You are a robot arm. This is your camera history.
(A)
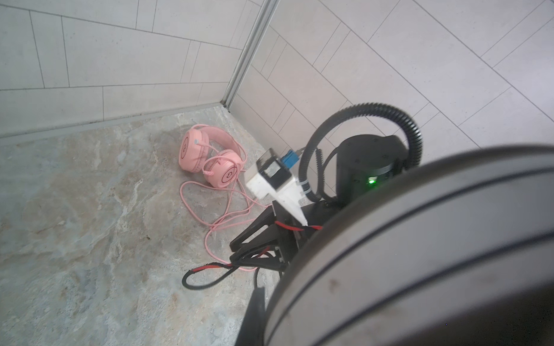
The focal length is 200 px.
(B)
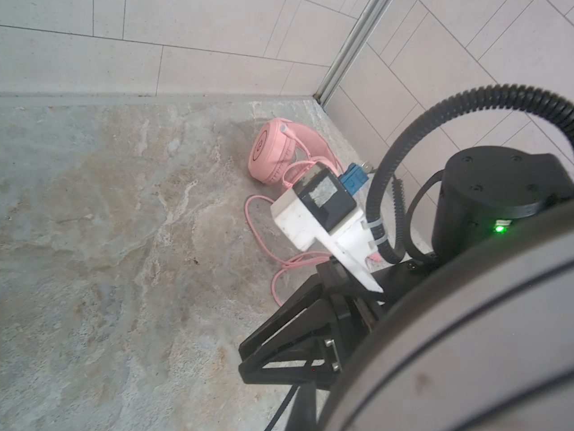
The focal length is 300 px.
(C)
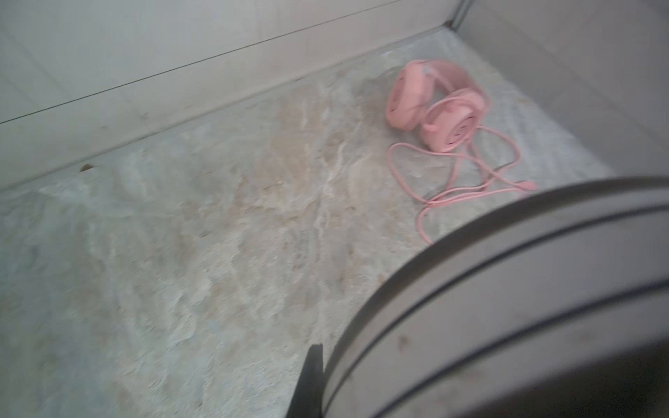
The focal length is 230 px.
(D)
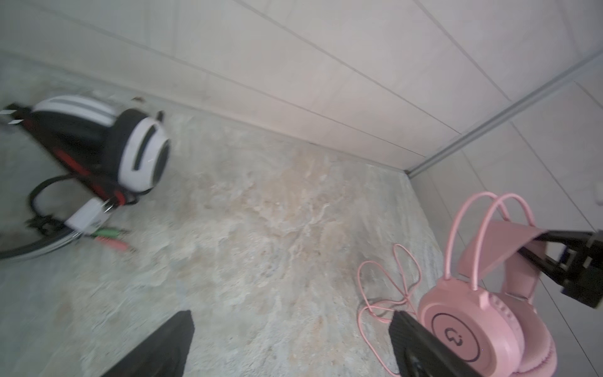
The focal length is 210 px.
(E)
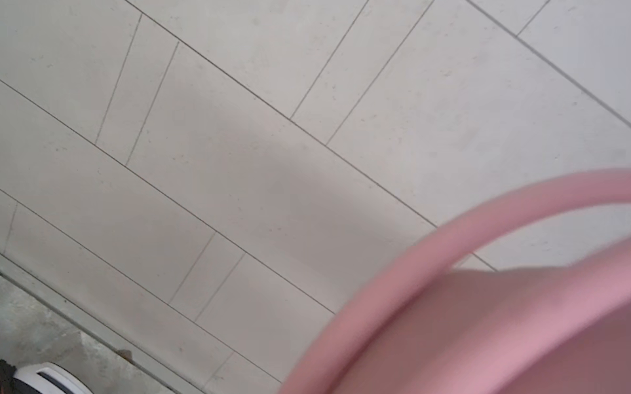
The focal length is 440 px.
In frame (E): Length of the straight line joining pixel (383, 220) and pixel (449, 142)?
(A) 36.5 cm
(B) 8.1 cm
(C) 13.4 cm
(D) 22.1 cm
(B)

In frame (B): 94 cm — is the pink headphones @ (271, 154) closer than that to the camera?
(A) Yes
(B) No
(A)

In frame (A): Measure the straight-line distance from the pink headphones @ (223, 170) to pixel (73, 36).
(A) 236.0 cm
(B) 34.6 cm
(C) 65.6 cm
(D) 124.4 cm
(B)

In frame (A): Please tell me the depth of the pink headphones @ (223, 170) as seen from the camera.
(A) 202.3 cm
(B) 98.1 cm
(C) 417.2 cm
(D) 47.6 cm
(D)

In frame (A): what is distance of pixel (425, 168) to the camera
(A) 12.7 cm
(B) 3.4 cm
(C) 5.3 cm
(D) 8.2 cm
(C)

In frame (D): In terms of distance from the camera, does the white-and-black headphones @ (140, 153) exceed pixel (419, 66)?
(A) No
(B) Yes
(A)

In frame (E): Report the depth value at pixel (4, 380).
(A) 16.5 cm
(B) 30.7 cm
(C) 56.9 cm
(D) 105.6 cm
(B)

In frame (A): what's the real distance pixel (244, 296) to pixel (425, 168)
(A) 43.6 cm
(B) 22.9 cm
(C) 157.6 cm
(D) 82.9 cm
(A)

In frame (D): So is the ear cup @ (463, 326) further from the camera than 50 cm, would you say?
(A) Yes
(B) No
(B)

